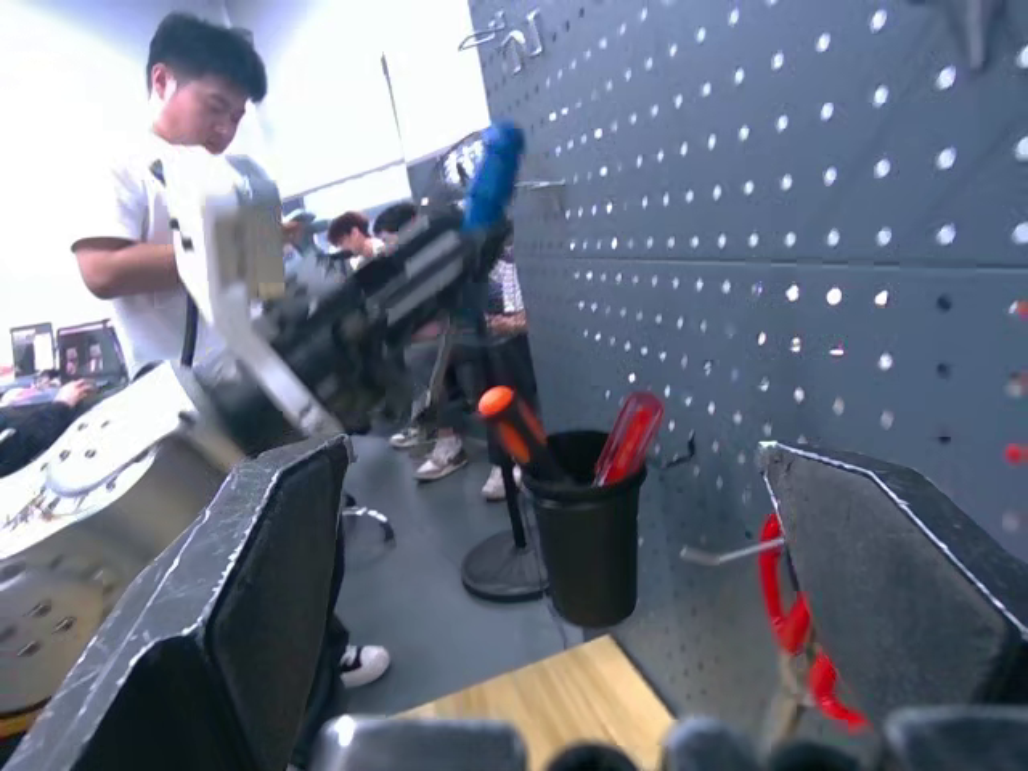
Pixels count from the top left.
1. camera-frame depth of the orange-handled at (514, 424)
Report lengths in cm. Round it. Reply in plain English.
Roughly 38 cm from the viewpoint.
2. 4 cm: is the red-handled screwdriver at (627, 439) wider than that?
no
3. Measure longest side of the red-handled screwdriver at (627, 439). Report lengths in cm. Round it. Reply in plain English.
I'd put the red-handled screwdriver at (627, 439) at 6 cm.
